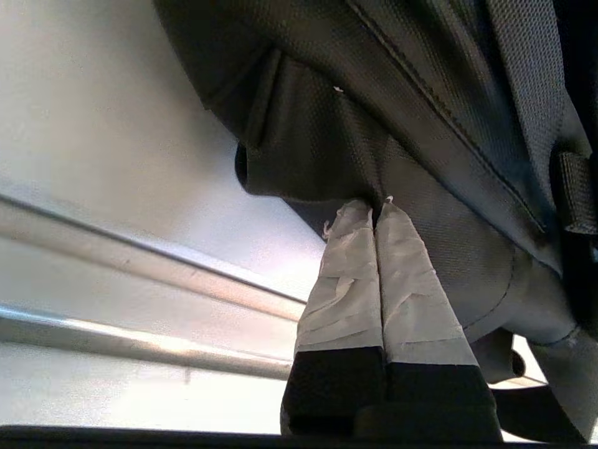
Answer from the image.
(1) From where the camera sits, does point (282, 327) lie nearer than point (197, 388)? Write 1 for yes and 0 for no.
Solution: 0
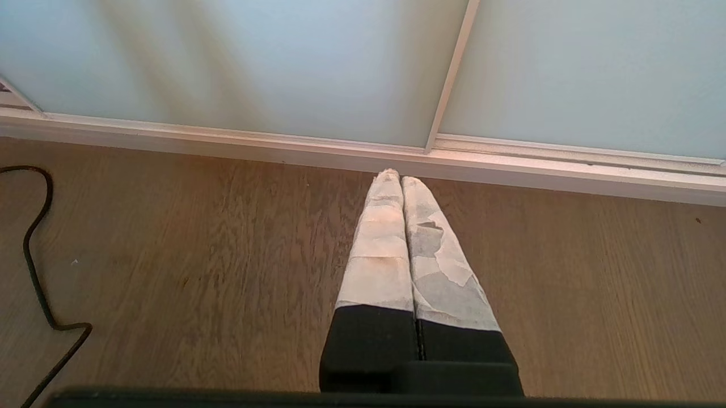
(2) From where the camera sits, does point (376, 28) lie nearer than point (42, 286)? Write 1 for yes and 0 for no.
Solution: 1
